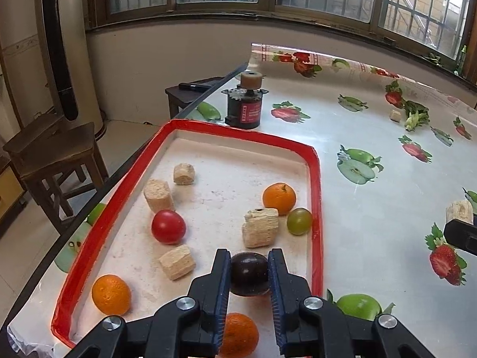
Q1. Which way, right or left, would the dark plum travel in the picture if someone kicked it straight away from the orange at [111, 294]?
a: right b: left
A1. a: right

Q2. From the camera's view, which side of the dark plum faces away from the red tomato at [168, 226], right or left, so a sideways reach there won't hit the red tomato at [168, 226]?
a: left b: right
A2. b: right

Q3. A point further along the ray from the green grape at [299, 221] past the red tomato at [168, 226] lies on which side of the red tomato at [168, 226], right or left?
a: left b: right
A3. a: left

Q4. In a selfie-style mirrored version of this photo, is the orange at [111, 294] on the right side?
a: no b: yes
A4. b: yes

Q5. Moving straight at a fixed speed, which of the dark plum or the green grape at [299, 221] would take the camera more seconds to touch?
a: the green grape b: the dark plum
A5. a: the green grape

